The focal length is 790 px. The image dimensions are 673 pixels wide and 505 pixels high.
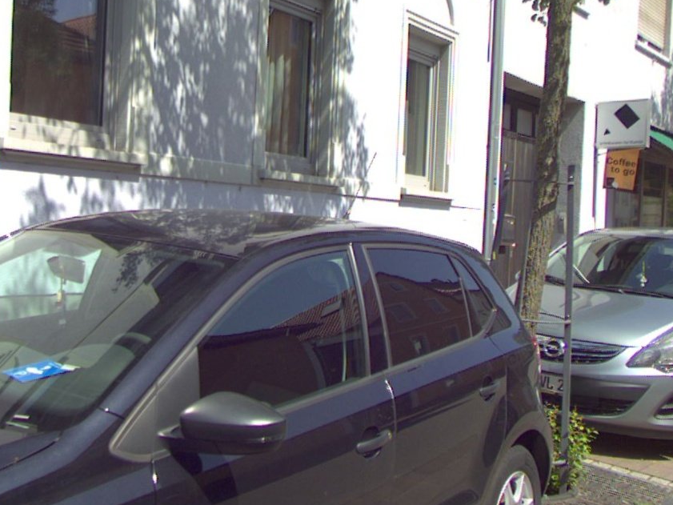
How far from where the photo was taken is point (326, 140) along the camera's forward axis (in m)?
7.66

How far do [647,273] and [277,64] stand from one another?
370cm

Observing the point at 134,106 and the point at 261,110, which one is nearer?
the point at 134,106

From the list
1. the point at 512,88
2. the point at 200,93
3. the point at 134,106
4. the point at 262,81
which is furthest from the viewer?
the point at 512,88

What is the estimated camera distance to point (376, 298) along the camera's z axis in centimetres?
346

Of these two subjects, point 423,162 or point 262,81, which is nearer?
point 262,81

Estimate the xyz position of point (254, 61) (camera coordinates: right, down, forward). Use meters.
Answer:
(-0.69, -1.53, 6.57)

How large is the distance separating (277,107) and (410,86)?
2.56m

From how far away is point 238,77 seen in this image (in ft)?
21.0

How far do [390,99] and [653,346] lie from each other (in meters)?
3.76

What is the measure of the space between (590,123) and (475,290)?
10.6 m

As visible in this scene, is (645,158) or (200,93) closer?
(200,93)

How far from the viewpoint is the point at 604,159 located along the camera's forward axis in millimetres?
13779

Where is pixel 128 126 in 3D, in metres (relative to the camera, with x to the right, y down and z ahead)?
(-1.48, -0.87, 5.49)

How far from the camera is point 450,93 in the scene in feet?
31.7

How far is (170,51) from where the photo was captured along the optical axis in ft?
18.8

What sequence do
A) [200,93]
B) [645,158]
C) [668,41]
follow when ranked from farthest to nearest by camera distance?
1. [668,41]
2. [645,158]
3. [200,93]

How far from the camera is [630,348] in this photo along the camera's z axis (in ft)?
18.5

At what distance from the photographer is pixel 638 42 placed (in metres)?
15.0

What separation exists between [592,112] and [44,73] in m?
9.31

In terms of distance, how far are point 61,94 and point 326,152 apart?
100 inches

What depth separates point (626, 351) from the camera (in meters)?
5.64

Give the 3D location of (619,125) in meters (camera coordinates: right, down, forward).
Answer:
(4.20, -1.89, 13.38)
